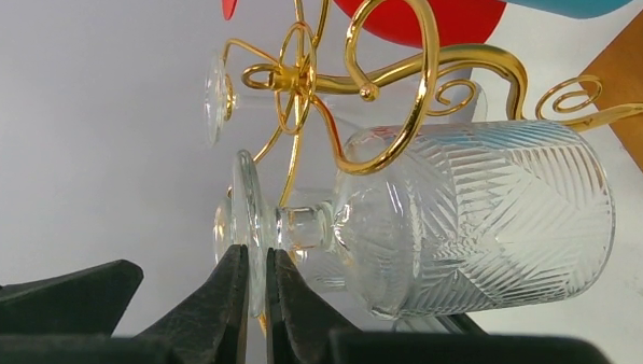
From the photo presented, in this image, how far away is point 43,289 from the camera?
20.2 centimetres

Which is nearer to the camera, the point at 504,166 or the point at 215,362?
the point at 215,362

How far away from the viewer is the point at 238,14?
52.6 centimetres

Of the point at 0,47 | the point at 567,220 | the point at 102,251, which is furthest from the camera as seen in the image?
the point at 102,251

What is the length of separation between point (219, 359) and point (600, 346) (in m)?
0.468

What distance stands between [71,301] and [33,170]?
369 mm

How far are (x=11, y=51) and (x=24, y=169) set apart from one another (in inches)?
5.13

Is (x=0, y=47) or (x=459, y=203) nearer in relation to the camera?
(x=459, y=203)

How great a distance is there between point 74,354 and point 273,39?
549 millimetres

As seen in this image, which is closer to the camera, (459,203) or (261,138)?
(459,203)

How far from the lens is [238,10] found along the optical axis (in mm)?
525

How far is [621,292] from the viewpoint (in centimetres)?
41.9

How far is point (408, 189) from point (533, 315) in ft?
1.414

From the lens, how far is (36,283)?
20.8 centimetres

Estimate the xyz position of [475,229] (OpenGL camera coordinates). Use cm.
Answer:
(4.4, -1.4, -14.1)

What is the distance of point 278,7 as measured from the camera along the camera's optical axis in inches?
21.23

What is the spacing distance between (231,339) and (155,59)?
49.1 cm

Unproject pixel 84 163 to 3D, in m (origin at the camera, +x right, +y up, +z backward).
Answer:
(-0.276, 0.022, -0.516)

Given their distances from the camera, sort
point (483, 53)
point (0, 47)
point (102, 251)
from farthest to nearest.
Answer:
point (102, 251) → point (0, 47) → point (483, 53)

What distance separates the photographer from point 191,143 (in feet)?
1.815

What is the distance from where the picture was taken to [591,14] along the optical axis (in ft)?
0.776

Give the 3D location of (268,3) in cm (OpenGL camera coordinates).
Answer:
(-6.1, 20.3, -53.4)

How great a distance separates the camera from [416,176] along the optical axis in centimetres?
14.3
